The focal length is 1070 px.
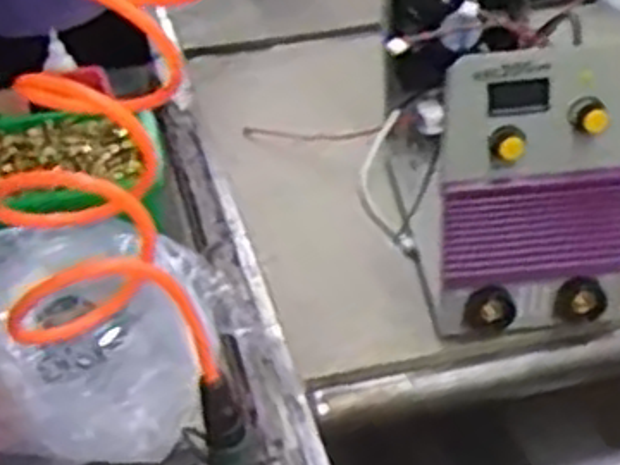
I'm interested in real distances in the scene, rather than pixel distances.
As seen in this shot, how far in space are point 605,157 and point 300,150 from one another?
0.44m

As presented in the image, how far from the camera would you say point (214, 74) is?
1356 millimetres

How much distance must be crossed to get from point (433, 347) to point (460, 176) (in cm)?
16.8

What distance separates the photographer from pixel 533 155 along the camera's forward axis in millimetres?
786

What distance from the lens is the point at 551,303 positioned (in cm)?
87.1

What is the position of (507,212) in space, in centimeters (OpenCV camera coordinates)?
(14.8, -1.5, 80.2)

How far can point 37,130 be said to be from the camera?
3.424 ft

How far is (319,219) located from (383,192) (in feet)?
0.46

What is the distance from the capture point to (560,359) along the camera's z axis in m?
0.91

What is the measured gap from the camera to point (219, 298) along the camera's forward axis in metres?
0.87

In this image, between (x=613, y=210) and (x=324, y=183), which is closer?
(x=613, y=210)

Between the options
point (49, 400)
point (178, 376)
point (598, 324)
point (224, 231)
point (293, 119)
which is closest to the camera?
point (49, 400)

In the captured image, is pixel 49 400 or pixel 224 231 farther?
pixel 224 231

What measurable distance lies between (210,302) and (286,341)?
2.94 inches

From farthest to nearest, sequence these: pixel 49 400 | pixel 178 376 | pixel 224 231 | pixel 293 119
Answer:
pixel 293 119
pixel 224 231
pixel 178 376
pixel 49 400

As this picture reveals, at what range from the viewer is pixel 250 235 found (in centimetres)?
102.5

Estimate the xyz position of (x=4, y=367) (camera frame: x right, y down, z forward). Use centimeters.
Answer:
(-20.9, 9.2, 72.8)

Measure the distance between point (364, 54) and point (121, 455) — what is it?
2.443 feet

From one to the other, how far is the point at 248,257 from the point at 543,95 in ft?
1.13

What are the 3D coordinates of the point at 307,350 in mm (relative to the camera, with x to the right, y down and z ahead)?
(-2, 97, 882)

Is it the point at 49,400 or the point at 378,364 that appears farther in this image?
the point at 378,364

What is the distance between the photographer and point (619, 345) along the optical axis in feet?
2.98

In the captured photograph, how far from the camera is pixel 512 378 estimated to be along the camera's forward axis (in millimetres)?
903
